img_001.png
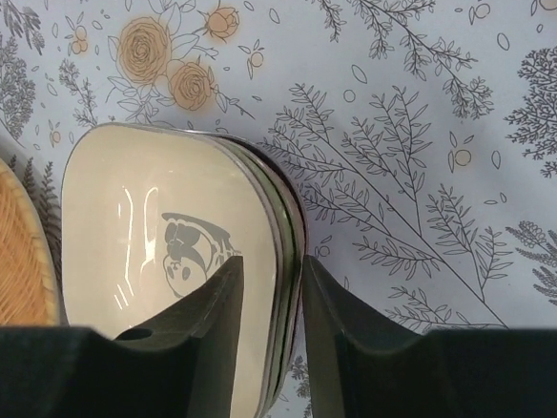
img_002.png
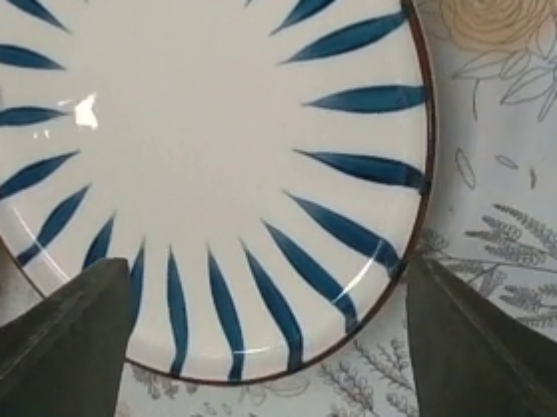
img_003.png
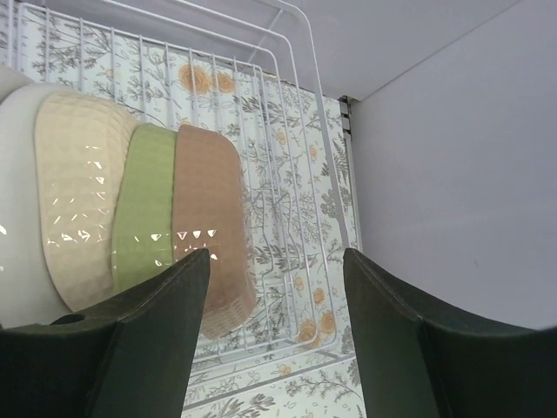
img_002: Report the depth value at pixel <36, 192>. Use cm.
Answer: Around 32.0 centimetres
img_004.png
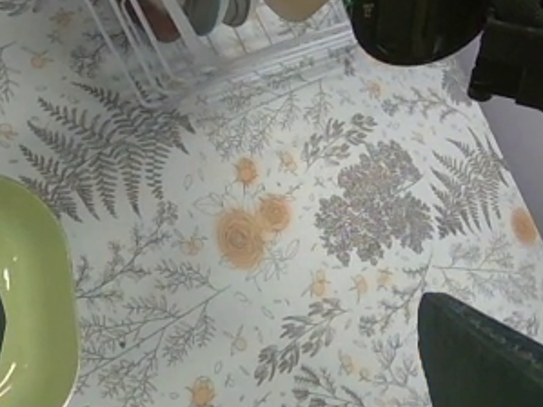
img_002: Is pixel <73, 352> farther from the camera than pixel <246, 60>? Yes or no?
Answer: No
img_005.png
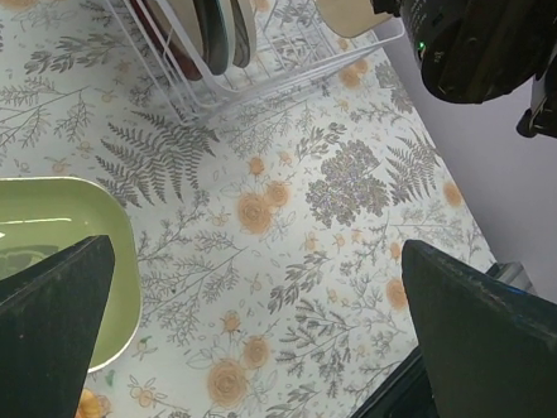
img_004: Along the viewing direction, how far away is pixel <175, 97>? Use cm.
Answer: Around 52.7 centimetres
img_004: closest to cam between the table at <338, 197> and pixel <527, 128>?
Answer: The table at <338, 197>
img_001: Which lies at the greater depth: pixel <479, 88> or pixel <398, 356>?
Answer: Pixel <479, 88>
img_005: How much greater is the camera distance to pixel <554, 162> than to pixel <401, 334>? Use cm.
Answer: Around 9.6 centimetres
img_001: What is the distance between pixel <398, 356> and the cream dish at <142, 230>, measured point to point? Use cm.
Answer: Around 19.6 centimetres
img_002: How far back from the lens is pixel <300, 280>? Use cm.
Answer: Around 26.5 centimetres
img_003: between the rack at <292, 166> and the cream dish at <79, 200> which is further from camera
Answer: The rack
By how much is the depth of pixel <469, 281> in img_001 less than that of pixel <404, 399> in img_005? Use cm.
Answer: 38.6 centimetres
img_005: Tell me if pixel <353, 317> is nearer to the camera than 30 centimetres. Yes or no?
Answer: No
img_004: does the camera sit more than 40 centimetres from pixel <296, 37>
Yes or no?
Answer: Yes
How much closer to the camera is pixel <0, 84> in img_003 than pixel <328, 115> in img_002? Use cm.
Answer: 7.1 centimetres
